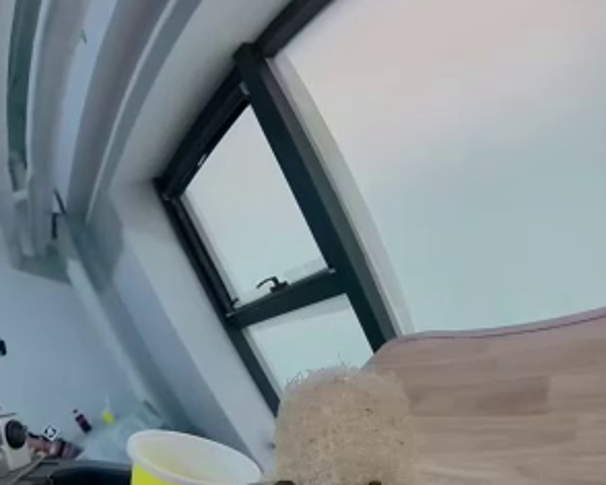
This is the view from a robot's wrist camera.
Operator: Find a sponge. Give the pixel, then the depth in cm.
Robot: (334, 459), 8.7 cm
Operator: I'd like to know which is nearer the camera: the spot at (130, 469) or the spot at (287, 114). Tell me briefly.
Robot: Should be the spot at (130, 469).
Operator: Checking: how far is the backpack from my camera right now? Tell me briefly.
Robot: I don't see any backpack in this image.
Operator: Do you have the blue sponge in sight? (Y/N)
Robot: N
